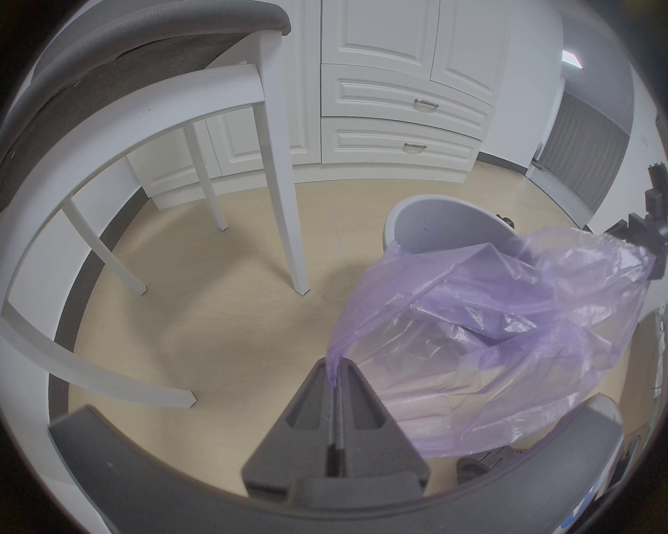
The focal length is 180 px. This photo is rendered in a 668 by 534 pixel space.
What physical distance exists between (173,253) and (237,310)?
1.159ft

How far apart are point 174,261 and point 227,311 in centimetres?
29.4

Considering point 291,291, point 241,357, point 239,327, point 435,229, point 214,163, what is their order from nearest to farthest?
point 435,229
point 241,357
point 239,327
point 291,291
point 214,163

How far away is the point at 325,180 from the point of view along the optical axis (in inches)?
28.72

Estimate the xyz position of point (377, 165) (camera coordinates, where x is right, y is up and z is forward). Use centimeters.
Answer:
(18.8, 44.6, 70.5)

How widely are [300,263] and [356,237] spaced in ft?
0.81

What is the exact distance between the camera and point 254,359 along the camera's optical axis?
0.30m

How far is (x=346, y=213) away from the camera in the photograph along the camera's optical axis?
0.59m

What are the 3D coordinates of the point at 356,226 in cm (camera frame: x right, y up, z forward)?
(6.8, 12.9, 54.5)

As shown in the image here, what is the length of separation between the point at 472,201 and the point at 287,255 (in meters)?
0.90

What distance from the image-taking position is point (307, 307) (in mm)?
377

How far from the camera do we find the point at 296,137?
554mm

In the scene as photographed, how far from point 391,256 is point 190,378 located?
42.6 centimetres

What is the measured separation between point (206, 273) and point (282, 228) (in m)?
0.33

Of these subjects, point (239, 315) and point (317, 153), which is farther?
point (317, 153)

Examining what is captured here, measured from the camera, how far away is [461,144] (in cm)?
62.8

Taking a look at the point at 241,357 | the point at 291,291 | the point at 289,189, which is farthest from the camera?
the point at 291,291

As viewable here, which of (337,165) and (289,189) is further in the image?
(337,165)

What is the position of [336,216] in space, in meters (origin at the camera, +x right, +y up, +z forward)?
(0.009, 0.168, 0.574)

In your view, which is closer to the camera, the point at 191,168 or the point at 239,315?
the point at 239,315

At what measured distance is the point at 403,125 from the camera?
560 millimetres

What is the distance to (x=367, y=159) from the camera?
67.2 centimetres

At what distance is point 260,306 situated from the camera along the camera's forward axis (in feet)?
1.23
